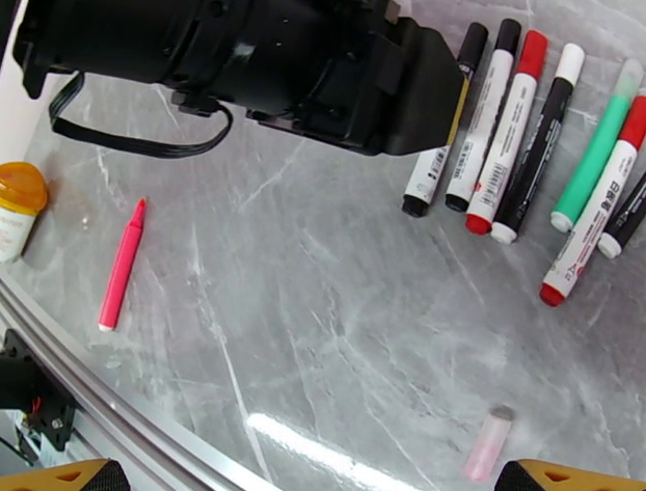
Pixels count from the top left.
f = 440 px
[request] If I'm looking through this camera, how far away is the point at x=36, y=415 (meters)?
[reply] 0.39 meters
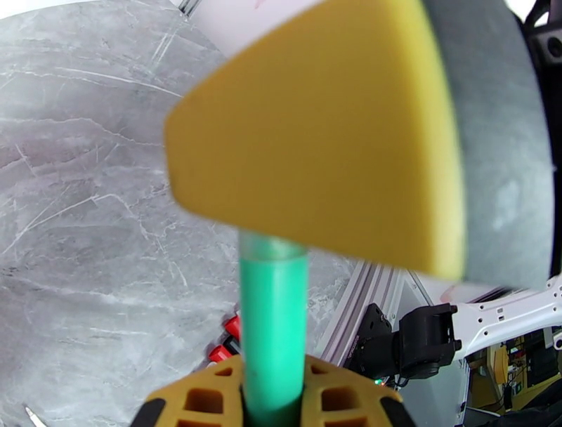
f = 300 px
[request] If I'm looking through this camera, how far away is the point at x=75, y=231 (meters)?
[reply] 0.22 meters
